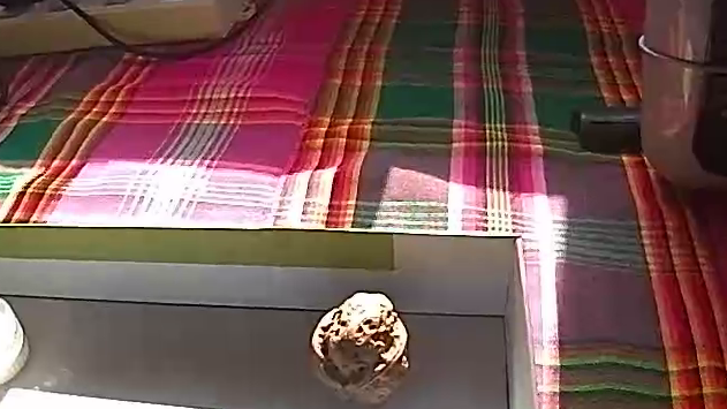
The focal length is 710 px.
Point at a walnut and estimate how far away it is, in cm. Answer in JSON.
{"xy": [362, 343], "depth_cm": 19.1}
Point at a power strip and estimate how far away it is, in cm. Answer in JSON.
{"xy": [202, 0], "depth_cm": 39.0}
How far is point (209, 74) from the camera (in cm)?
37.0
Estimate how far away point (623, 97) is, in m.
0.335
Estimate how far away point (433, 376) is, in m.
0.213
